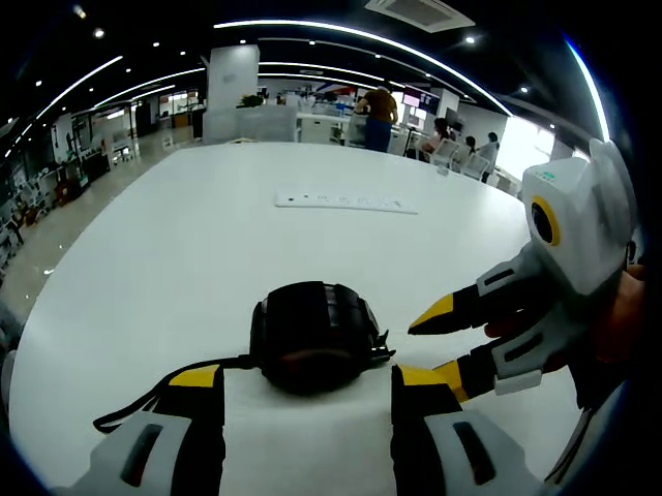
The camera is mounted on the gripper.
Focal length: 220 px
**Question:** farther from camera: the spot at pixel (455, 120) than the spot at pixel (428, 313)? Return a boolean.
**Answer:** True

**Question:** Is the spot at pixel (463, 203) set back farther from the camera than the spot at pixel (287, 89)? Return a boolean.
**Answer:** False

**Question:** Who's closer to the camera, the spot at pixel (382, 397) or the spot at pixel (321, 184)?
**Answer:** The spot at pixel (382, 397) is closer to the camera.

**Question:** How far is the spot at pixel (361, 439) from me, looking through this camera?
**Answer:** 0.129 m.

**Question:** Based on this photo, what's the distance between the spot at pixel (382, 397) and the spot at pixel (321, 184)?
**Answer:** About 0.442 m, straight-line.

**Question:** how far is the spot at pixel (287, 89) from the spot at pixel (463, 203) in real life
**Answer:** 6.484 m or so.

